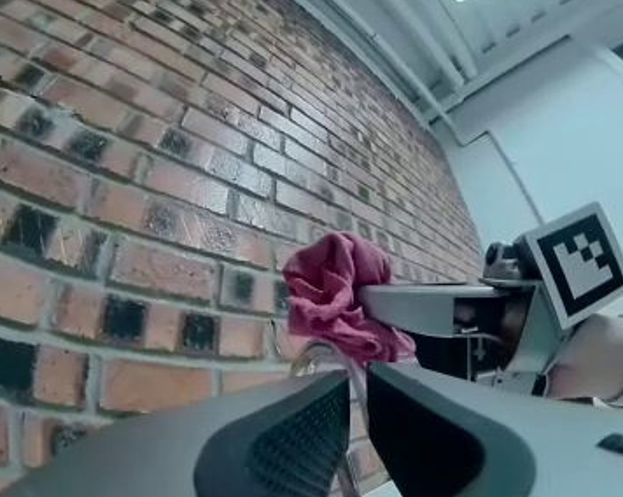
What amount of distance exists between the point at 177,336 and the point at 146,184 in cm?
18.4

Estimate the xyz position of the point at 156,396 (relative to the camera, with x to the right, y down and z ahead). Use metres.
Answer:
(-0.155, 0.143, 0.229)

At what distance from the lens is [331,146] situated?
0.638m

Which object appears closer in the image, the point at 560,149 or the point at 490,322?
the point at 490,322

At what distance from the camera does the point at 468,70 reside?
59.10 inches

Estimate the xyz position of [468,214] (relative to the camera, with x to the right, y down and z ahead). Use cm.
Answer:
(98.9, -21.6, 148.0)

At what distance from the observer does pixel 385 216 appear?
68.2 centimetres

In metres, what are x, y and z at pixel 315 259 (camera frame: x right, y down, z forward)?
(0.003, 0.008, 0.184)

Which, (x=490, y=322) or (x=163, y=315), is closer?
(x=490, y=322)

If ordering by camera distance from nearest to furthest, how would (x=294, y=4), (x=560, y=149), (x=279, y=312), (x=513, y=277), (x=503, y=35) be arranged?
(x=513, y=277) < (x=279, y=312) < (x=294, y=4) < (x=560, y=149) < (x=503, y=35)

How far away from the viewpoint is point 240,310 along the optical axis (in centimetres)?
32.6

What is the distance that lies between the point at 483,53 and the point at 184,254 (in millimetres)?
2587

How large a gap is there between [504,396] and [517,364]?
8.6 cm

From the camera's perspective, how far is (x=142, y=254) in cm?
27.4

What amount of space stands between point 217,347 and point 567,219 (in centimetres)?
34.1

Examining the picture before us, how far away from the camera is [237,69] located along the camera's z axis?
50.5cm

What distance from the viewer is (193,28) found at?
0.455 m

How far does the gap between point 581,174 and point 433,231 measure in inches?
44.25

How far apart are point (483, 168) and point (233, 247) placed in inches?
71.65

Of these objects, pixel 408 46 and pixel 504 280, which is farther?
pixel 408 46

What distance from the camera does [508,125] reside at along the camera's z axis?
1423 mm

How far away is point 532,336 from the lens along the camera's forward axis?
0.118 m

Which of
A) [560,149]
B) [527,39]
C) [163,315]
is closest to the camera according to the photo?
[163,315]
